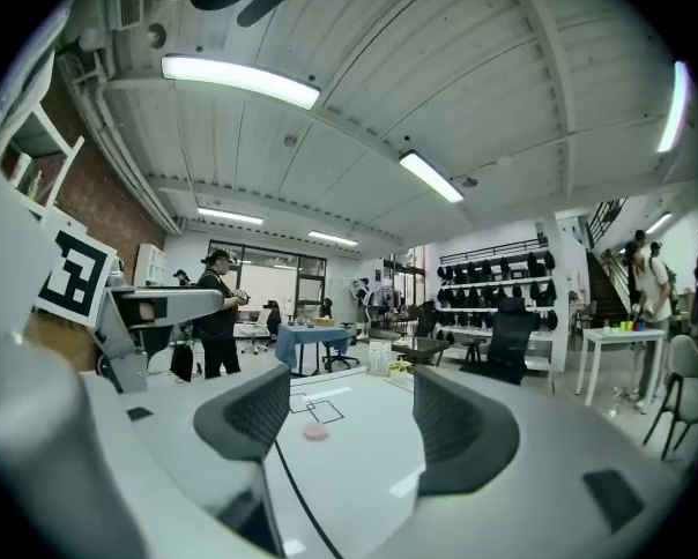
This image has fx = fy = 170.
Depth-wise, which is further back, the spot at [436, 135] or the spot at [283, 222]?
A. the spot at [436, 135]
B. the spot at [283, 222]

B. the spot at [283, 222]

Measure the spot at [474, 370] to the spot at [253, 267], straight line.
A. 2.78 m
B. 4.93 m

B. 4.93 m

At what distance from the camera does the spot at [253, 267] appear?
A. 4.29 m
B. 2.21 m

A. 4.29 m

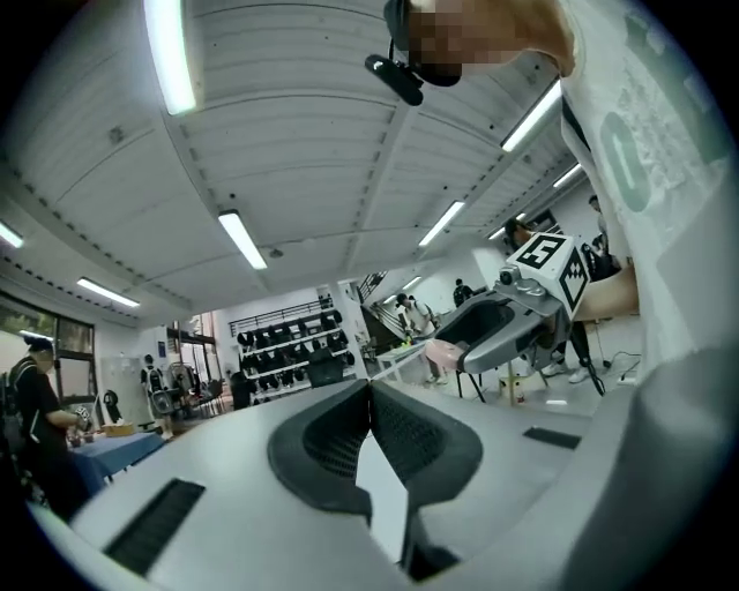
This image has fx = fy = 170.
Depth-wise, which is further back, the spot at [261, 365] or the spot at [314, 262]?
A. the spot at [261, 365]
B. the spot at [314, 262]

B. the spot at [314, 262]

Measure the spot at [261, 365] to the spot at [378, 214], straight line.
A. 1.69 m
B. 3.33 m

B. 3.33 m

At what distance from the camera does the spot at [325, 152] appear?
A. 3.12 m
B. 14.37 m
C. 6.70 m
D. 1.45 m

D. 1.45 m

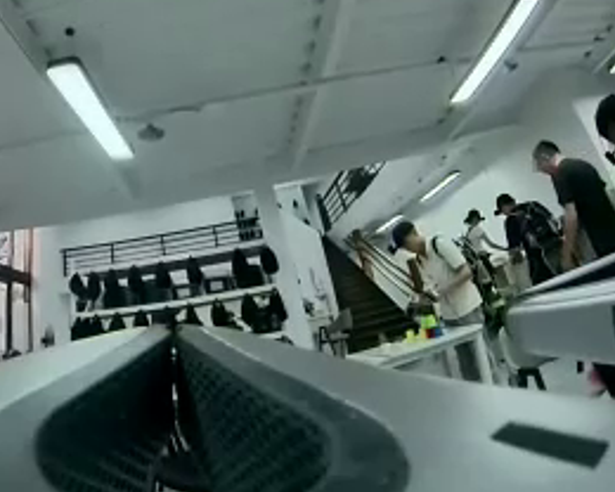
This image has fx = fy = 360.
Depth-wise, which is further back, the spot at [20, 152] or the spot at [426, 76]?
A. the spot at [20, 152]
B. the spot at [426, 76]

B. the spot at [426, 76]

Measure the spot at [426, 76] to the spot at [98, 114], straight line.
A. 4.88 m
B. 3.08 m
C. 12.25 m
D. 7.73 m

B. 3.08 m

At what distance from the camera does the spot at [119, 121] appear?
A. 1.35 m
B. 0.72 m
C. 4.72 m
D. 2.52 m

D. 2.52 m

